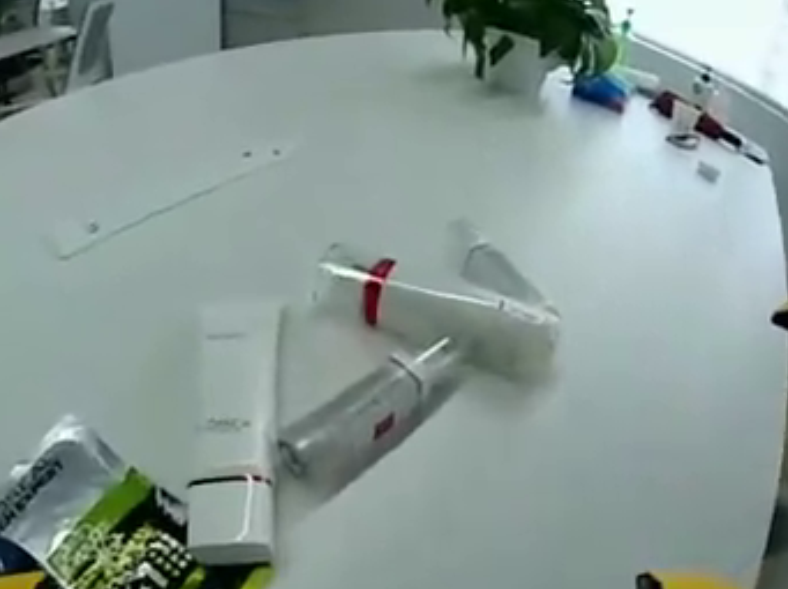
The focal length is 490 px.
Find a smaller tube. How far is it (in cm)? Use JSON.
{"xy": [343, 430], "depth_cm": 25.1}
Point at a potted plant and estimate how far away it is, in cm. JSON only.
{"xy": [532, 15], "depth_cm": 66.9}
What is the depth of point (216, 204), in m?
0.443
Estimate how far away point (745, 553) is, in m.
0.226
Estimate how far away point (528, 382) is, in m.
0.315
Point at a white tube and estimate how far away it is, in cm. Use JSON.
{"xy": [229, 497], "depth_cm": 21.5}
